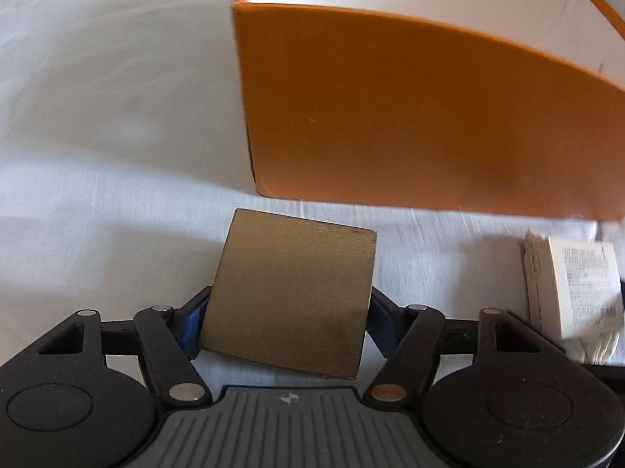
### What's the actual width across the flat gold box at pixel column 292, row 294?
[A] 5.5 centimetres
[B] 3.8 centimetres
A

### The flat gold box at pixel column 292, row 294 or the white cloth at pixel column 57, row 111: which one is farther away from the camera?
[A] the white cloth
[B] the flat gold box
A

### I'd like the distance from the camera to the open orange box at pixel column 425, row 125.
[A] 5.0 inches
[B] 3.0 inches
A

